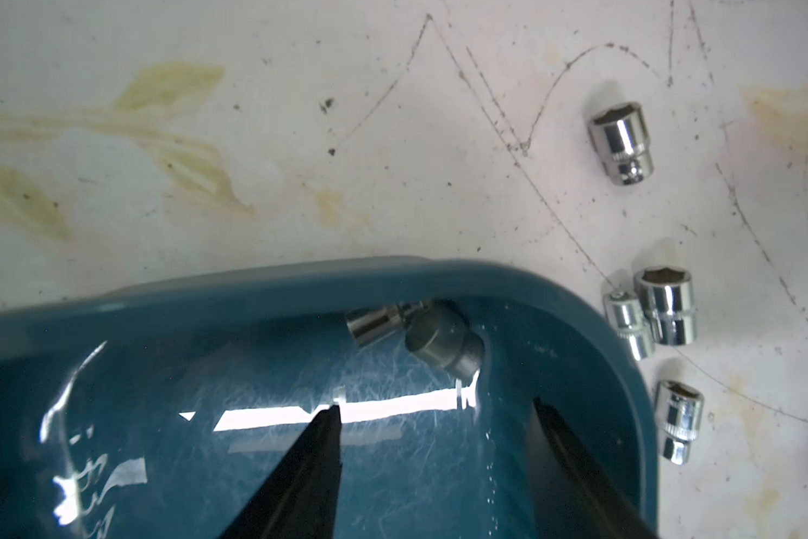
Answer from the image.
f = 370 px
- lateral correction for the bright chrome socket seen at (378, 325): Left 1.9 centimeters
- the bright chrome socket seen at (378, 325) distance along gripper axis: 3.3 centimeters
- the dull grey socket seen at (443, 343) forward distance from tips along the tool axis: 2.6 centimeters
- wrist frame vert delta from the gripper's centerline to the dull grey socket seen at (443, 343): Up 0.3 centimeters
